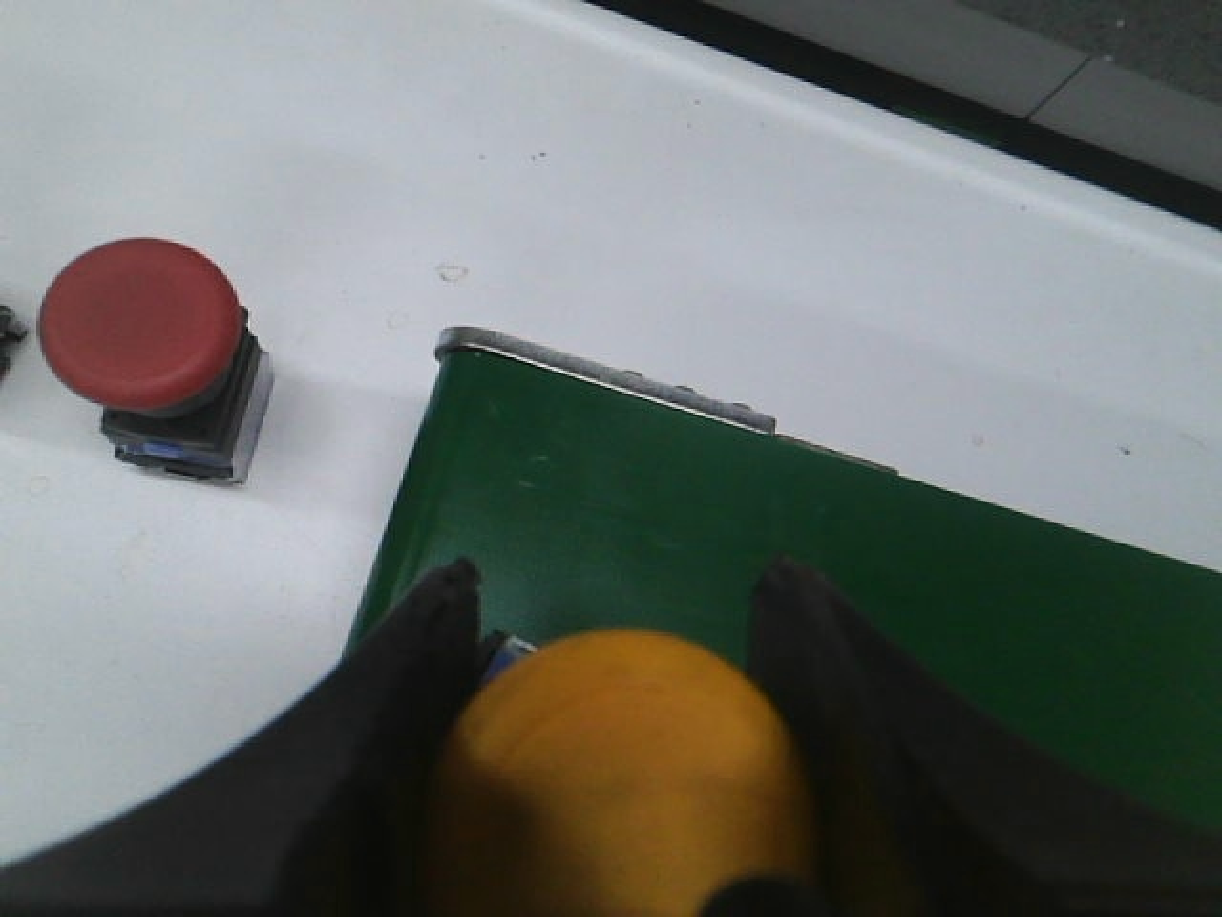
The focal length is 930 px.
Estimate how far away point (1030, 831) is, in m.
0.067
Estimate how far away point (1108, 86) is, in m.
0.320
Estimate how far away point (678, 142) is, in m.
0.325
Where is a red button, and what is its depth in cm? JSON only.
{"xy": [142, 316], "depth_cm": 19.6}
